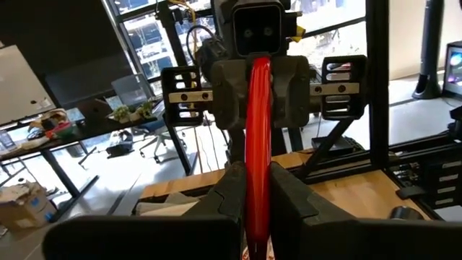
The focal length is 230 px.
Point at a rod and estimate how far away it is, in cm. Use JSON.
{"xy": [258, 123], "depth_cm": 10.3}
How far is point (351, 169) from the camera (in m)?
0.649
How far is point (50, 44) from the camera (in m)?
2.804
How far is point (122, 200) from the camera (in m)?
2.360
